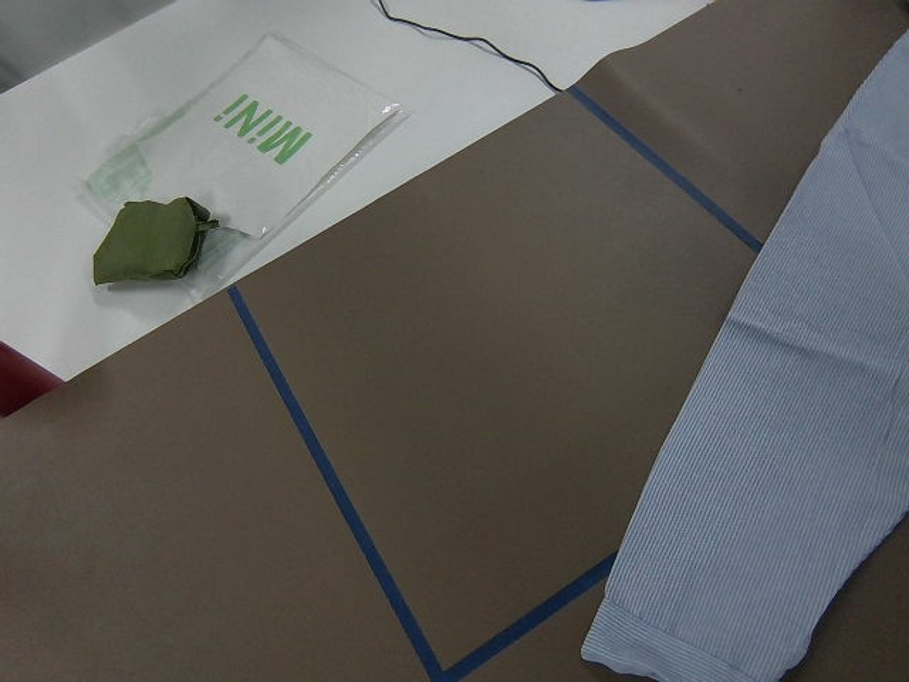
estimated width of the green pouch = 4.9 inches
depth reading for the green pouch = 30.9 inches
